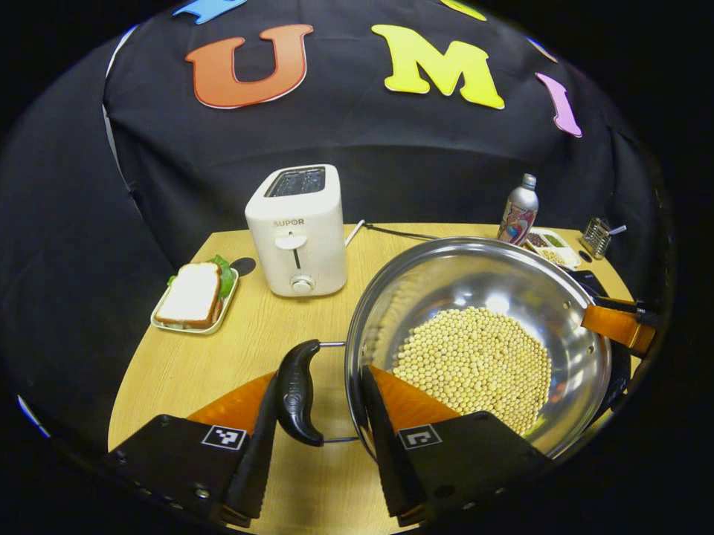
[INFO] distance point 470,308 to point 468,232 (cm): 33
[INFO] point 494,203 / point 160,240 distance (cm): 100
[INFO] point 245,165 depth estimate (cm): 46
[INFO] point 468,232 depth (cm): 51
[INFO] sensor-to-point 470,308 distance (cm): 24
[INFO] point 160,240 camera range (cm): 51
